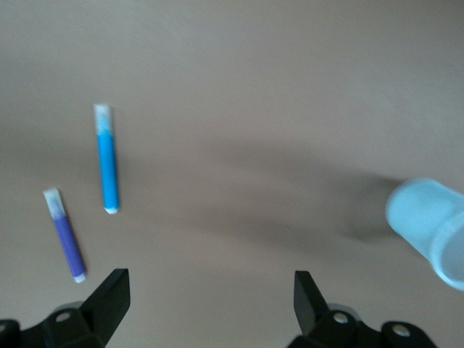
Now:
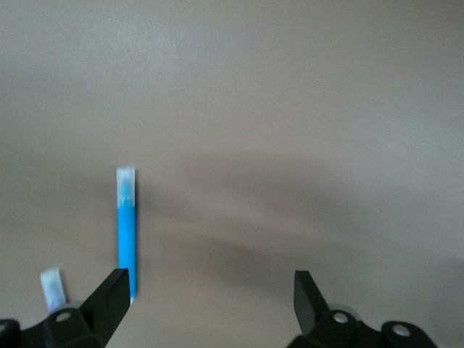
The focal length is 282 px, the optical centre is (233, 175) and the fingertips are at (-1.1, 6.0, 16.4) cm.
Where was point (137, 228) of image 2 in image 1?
[115, 156]
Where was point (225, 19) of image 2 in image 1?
out of view
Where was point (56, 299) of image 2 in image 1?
[57, 210]
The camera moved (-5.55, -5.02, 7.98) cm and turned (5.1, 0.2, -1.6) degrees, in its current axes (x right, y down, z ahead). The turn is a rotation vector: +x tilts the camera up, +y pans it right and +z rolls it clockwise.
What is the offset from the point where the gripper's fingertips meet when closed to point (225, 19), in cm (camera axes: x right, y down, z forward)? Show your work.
Match in image 1: out of view, so can't triangulate
Estimated depth ≈ 22.6 cm
Right of the camera = (x - centre x) * depth / focal length = (225 - 233) * 22.6 / 282 = -0.6 cm
Down from the camera = (y - centre y) * depth / focal length = (19 - 175) * 22.6 / 282 = -12.5 cm
Offset = (right, down, depth) - fingertips = (-0.6, -12.5, 22.6) - (-1.1, 6.0, 16.4) = (0.5, -18.5, 6.2) cm
Between the fingers? no
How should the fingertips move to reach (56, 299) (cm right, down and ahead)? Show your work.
Match in image 1: (57, 210)
Lens distortion: small
Corrected for the turn = (57, 210) rotated by (-5.1, -0.2, 1.6) degrees = (52, 231)
Disparity in y = 231 - 299 = -68 px
Pixels from centre = 231 - 175 = 56 px
Depth = (focal length * move down - pixels from centre * move ahead) / disparity = (282 * (-5.02) - 56 * 7.98) / (-68) = (-1415.64 - 446.88) / (-68) = -1862.52 / (-68) = 27.4 cm
Right of the camera ≈ -17.5 cm
Down from the camera ≈ 12.3 cm
Offset = (right, down, depth) - fingertips = (-17.5, 12.3, 27.4) - (-1.1, 6.0, 16.4) = (-16.4, 6.3, 11.0) cm
Between the fingers? no
